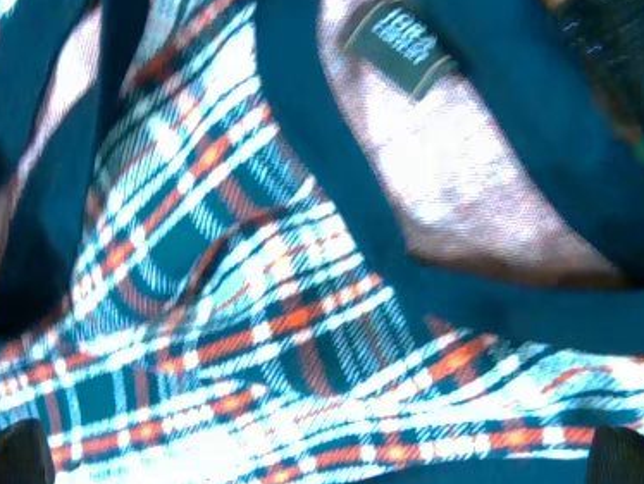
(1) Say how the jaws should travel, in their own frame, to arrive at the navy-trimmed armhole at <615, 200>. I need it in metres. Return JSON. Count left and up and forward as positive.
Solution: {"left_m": -0.079, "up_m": 0.018, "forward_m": 0.075}
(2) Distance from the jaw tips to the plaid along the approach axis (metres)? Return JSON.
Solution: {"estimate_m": 0.089}
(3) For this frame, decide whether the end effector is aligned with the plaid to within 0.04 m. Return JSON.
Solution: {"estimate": false}
